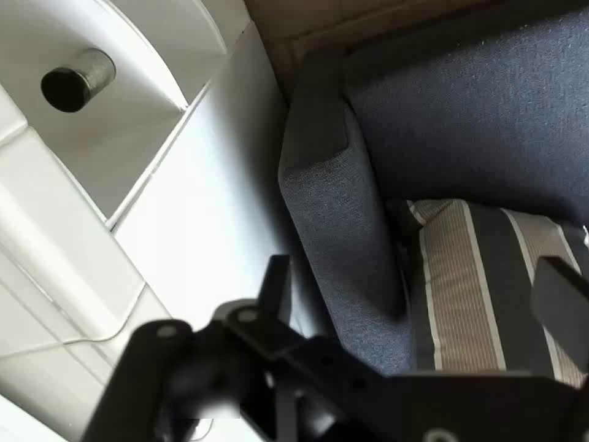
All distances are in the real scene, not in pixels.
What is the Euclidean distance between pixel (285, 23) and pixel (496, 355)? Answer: about 829 millimeters
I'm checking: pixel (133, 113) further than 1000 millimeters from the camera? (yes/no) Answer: no
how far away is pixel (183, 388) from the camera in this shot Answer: about 102 millimeters
